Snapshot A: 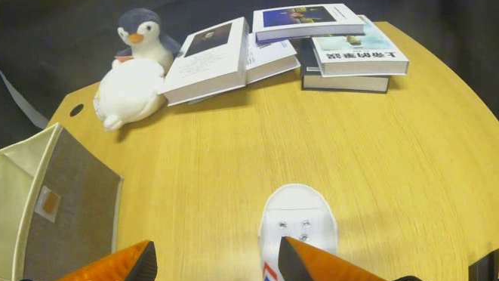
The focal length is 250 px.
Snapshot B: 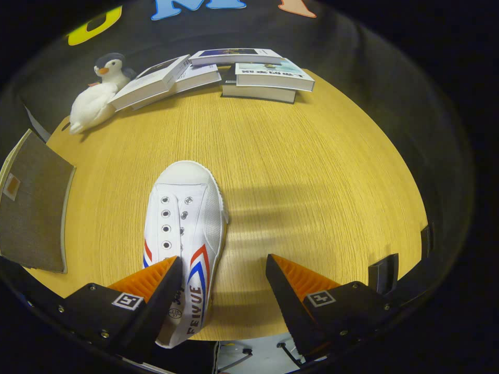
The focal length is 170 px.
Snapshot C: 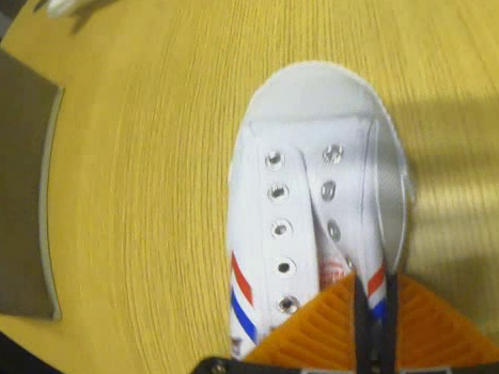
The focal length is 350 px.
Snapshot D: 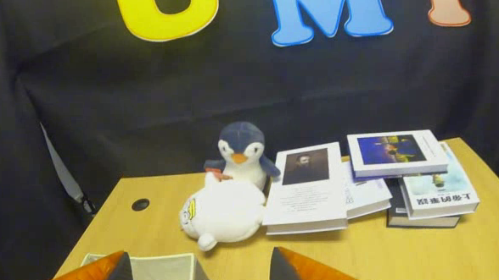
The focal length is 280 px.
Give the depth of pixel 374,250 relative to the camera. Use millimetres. 489
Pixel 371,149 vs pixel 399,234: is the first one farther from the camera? yes
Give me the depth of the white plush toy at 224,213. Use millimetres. 549
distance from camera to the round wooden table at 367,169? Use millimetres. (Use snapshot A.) 331
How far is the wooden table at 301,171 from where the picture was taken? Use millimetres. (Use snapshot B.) 254
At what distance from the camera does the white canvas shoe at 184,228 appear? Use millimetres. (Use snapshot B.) 153
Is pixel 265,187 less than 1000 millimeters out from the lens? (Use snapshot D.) yes
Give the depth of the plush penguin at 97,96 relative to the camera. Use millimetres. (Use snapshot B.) 237
